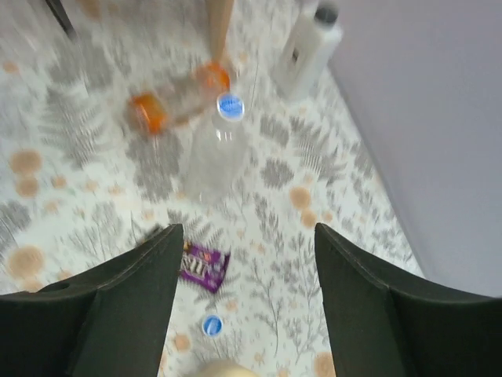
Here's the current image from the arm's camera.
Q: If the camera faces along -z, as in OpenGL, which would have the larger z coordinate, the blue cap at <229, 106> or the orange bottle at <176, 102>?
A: The blue cap.
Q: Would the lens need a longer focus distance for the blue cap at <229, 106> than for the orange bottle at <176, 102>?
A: No.
